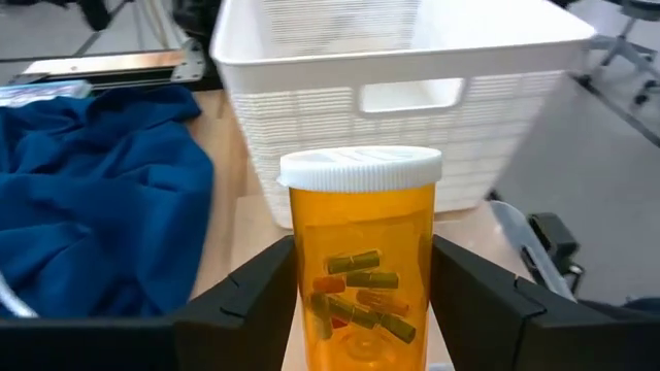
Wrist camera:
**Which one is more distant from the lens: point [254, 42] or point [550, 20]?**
My answer is point [254, 42].

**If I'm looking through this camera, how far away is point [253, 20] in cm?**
The depth is 47.1 centimetres.

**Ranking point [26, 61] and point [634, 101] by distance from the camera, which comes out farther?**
Point [26, 61] is further away.

